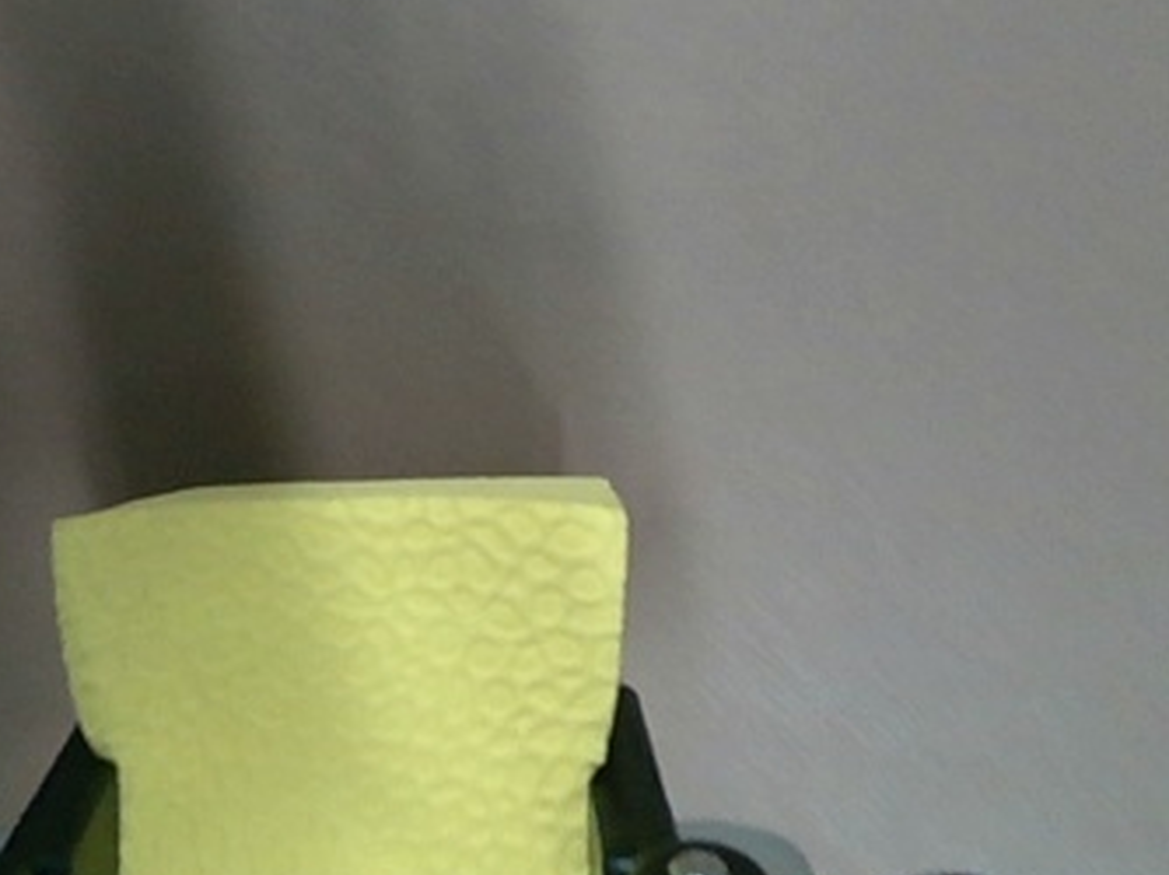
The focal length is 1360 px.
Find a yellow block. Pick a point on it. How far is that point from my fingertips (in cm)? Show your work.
Where the fingertips would meet: pixel (367, 750), depth ≈ 16.4 cm
Yellow block: pixel (344, 687), depth ≈ 13.0 cm
Ahead = object depth - fingertip depth = 13.0 - 16.4 = -3.4 cm
Right of the fingertips ≈ 0.0 cm
Down from the fingertips ≈ -1.8 cm
Distance = sqrt(ahead^2 + right^2 + down^2) = sqrt((-3.4)^2 + 0.0^2 + (-1.8)^2) = 3.8 cm
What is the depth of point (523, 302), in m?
0.217
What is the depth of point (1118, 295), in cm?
21.1
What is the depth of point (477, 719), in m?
0.130
